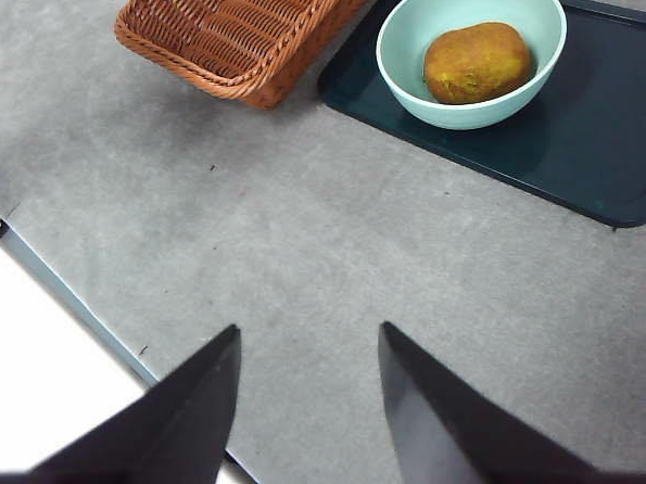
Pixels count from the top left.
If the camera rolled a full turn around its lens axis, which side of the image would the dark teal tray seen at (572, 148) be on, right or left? right
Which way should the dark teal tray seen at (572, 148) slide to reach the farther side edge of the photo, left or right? left
